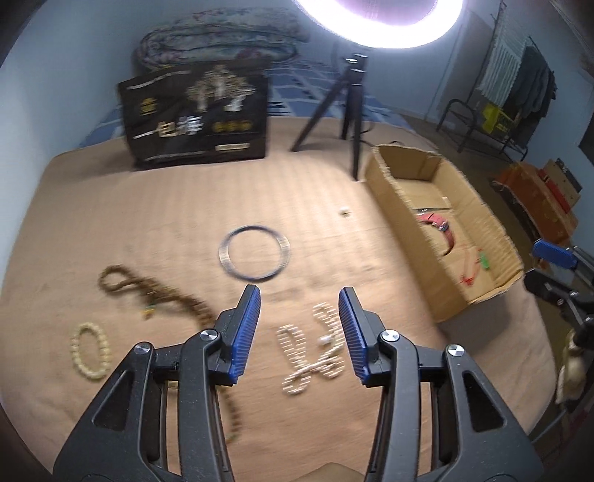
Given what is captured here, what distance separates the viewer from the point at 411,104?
1.623 metres

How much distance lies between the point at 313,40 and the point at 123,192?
60.97 inches

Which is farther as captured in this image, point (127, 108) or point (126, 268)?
point (127, 108)

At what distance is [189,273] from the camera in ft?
0.720

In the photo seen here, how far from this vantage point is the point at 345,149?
42.0 cm

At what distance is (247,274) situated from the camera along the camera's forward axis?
0.753 ft

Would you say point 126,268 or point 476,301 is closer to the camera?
point 476,301

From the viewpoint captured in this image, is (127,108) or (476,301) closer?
(476,301)

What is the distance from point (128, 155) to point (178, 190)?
0.174 m

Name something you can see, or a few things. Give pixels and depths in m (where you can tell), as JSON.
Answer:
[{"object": "small cream bead bracelet", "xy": [90, 352]}, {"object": "thin dark ring bangle", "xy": [254, 254]}, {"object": "cardboard box", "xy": [405, 208], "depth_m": 0.246}, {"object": "tan blanket", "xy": [149, 208], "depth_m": 0.262}, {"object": "tiny white bead", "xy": [344, 211], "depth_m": 0.304}, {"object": "black bag", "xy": [197, 115], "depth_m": 0.288}]

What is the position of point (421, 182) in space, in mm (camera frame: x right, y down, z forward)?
(234, -98, 379)

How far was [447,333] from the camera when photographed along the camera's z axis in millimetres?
210

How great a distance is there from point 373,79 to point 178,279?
74.47 inches

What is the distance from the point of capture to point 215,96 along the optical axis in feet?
0.908

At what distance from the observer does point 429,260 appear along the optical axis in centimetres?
21.6

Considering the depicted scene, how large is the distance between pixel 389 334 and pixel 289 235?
20.1 centimetres

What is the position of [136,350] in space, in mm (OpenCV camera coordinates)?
(-62, 45, 64)

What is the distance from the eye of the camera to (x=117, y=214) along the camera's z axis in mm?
246
